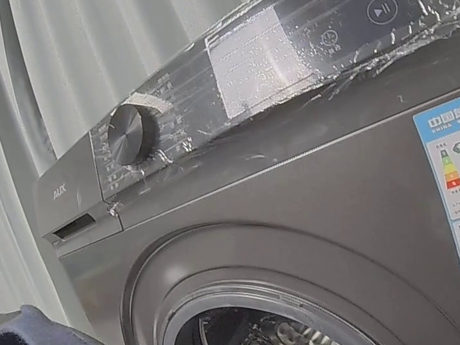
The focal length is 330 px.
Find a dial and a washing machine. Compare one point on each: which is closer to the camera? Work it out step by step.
Dial: pixel (131, 128), depth ≈ 30.0 cm
Washing machine: pixel (324, 193), depth ≈ 23.8 cm
Compare the depths: 23.8 < 30.0
Closer: washing machine
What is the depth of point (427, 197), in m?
0.202
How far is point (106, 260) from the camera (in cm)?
40.7
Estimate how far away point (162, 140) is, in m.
0.295
